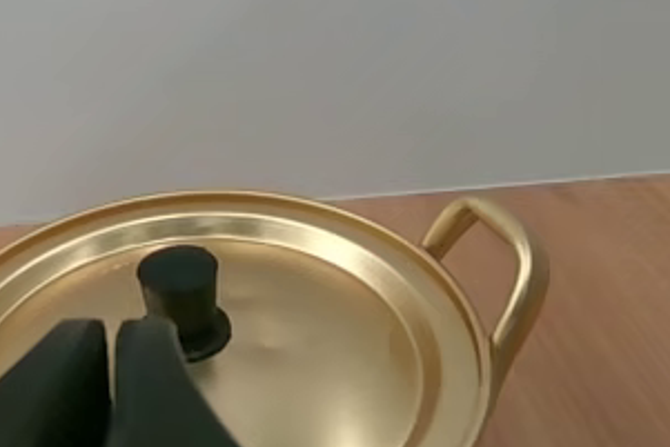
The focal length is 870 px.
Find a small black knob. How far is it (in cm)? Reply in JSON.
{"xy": [181, 272], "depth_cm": 24.6}
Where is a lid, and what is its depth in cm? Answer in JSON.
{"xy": [335, 343], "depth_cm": 25.1}
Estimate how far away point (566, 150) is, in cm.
44.8
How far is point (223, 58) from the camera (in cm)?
41.4
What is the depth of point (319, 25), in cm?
40.9
